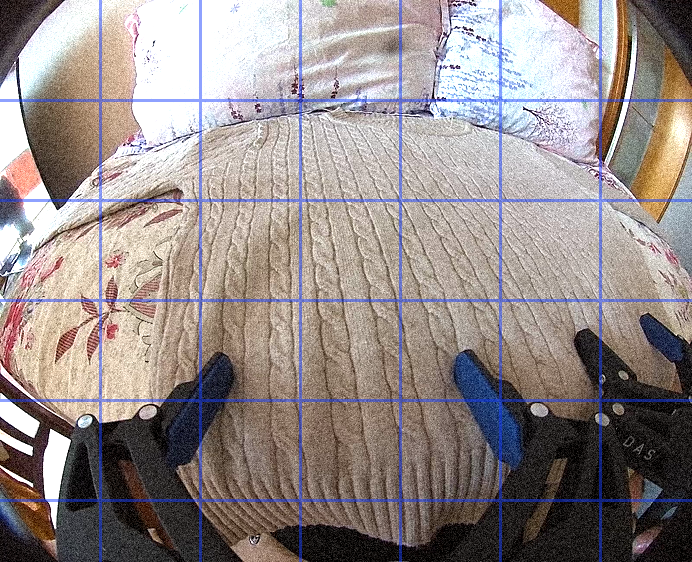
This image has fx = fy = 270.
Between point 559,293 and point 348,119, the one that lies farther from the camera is point 348,119.
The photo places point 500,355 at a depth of 11 cm.
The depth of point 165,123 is 31 cm.
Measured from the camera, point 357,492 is 8 cm away.
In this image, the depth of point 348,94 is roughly 33 cm.
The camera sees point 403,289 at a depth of 13 cm.
